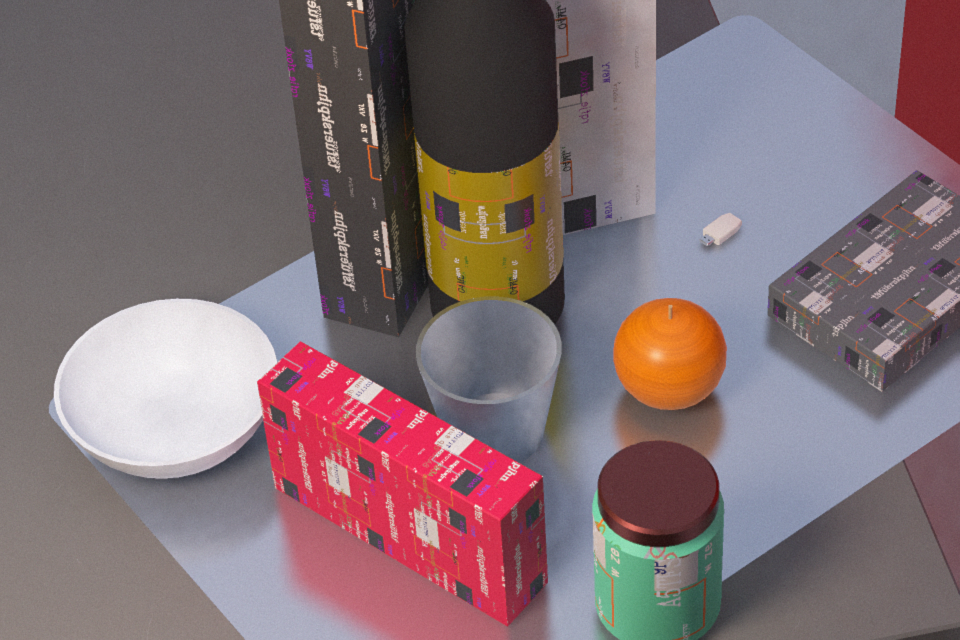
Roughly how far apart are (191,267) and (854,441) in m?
0.455

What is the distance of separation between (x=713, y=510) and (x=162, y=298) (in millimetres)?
454

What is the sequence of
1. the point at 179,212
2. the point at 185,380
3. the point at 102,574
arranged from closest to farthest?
1. the point at 102,574
2. the point at 185,380
3. the point at 179,212

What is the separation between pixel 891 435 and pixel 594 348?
0.646 feet

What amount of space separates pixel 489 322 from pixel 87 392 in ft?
0.838

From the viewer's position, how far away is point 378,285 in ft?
5.117

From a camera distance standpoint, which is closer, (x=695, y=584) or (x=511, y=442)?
(x=695, y=584)

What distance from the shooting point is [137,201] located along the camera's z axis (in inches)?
66.54

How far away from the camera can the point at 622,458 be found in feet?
4.488

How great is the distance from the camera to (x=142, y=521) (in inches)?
58.90

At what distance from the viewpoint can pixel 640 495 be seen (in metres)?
1.349

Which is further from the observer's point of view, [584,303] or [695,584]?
[584,303]

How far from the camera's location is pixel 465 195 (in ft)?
4.862

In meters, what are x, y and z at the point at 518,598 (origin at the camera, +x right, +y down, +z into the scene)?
(0.022, 0.161, 1.423)

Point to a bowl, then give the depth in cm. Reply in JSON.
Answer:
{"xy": [164, 387], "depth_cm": 156.4}

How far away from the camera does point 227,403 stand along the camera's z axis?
1552 mm

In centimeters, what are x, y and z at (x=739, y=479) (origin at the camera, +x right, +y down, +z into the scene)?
(15.7, 9.7, 149.5)

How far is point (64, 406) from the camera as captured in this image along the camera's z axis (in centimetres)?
150.8
